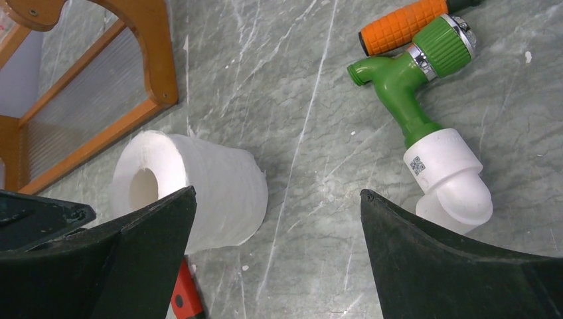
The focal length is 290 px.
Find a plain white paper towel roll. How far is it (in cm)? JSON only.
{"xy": [166, 163], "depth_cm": 21.8}
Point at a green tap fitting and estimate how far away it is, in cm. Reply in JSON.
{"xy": [440, 51], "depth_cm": 19.1}
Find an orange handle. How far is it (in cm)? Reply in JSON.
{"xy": [388, 33], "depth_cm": 22.1}
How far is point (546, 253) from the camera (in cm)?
17.8
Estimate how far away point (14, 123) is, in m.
0.621
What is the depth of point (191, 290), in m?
0.318
